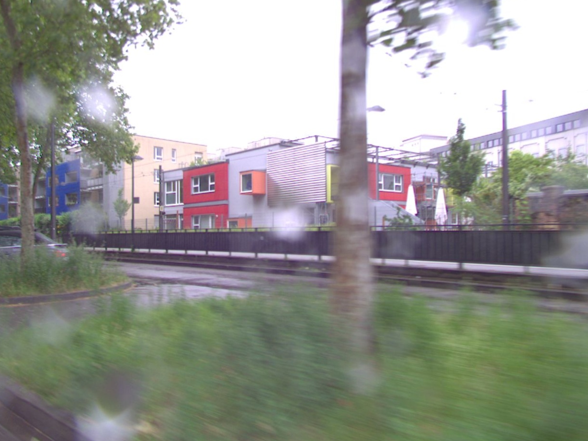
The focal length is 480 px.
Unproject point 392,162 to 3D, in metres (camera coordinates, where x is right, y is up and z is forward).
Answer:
(8.92, 5.22, 44.83)

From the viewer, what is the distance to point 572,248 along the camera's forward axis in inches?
381

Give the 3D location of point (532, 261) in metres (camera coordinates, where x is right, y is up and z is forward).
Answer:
(4.86, -0.81, 10.22)

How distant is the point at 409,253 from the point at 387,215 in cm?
2205

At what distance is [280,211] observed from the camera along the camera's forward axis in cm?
3585

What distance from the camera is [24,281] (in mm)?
9802

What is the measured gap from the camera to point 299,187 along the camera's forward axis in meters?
34.1

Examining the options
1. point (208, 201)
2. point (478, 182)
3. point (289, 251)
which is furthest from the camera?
point (208, 201)

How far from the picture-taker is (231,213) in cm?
4034

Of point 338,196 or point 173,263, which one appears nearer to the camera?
point 173,263

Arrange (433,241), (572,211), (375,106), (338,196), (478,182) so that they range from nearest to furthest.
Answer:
(375,106) < (433,241) < (572,211) < (478,182) < (338,196)

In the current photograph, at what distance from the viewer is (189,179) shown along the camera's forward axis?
44.5 metres

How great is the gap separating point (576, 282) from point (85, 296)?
989 cm

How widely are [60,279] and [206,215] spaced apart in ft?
105

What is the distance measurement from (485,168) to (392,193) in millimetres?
21496

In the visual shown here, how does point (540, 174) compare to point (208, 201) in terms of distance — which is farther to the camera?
point (208, 201)

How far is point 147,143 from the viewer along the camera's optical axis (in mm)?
57163

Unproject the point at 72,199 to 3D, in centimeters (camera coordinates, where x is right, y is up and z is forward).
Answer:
(-2972, 270, 6184)

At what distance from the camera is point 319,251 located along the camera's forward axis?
14.5 m

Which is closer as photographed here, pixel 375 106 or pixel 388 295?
pixel 375 106

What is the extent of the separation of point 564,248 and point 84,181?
58517 millimetres

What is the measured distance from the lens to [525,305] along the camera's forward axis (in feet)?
17.8

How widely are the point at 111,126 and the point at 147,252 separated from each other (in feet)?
49.0
